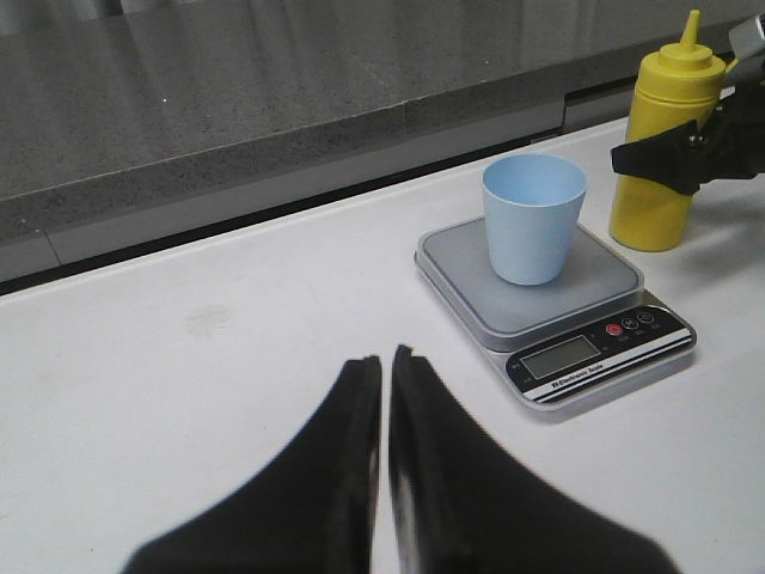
(1) Would it be false to say the bottle located at (x=678, y=84) is to the left of the cup from the camera's view?
Solution: Yes.
(2) If you faced the camera, which of your ears, left or right, would be farther from the bottle located at (x=678, y=84)?
Solution: Right.
(3) Which side of the image, right or left, is nearer to the scale located at (x=577, y=335)?
Solution: Right.
(4) If the photo is revealed on screen with a downward wipe, which of the cup or the bottle located at (x=678, y=84) shows up first?
Solution: The bottle.
